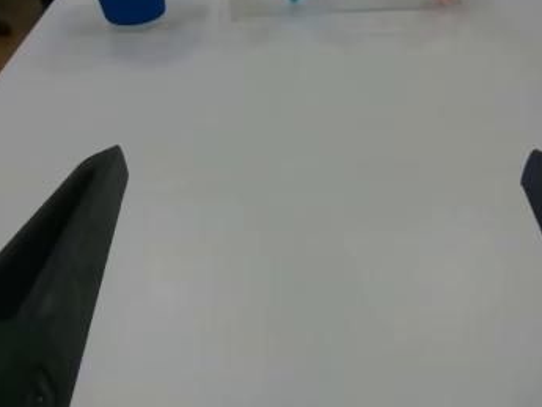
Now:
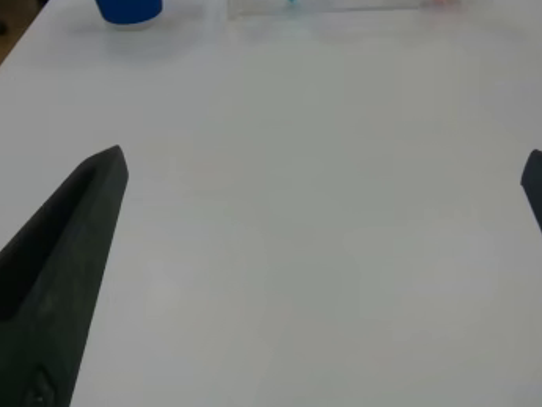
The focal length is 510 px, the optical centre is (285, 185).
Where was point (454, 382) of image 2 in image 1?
[455, 382]
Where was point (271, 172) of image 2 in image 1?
[273, 172]
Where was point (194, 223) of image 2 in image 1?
[196, 224]
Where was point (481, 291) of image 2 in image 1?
[482, 292]
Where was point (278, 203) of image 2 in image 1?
[280, 203]
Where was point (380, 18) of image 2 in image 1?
[383, 19]
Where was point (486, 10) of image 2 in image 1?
[488, 11]
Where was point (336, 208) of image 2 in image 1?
[338, 208]
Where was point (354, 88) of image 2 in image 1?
[356, 89]
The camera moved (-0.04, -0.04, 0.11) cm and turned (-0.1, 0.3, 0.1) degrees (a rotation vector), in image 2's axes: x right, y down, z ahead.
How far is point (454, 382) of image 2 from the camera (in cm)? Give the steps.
Same point in image 1: (455, 382)
Lens distortion: small
Without the rotation = (455, 382) rotated by (0.1, -0.3, -0.1) degrees = (452, 380)
Parallax in x = 452 - 454 = -2 px, too small to triangulate
Depth: about 23.5 cm
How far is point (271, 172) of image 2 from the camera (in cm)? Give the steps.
Same point in image 1: (273, 172)
Lens distortion: small
Without the rotation = (273, 172) rotated by (0.1, -0.3, -0.1) degrees = (270, 171)
Parallax in x = 270 - 271 = -1 px, too small to triangulate
Depth: about 34.1 cm
